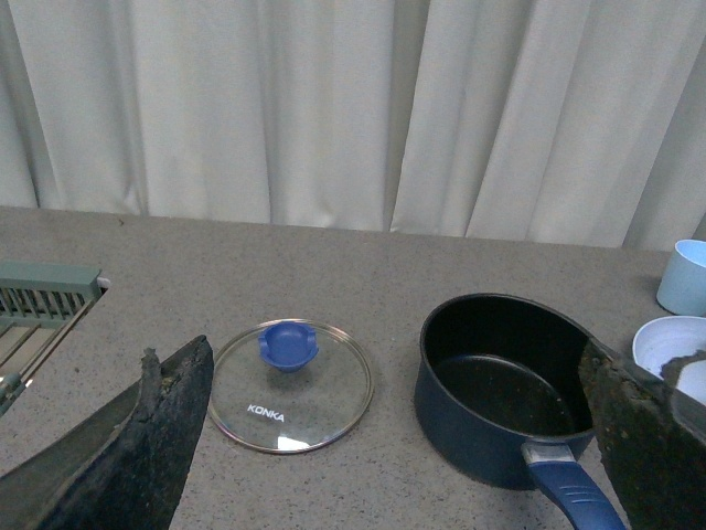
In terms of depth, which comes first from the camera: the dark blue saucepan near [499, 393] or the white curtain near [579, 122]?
dark blue saucepan

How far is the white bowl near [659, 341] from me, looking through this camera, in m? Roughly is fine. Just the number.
0.52

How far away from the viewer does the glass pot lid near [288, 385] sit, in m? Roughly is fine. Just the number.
0.44

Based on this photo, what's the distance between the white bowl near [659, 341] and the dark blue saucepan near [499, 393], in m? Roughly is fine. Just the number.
0.23

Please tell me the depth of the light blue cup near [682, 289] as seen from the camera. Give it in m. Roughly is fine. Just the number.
0.57

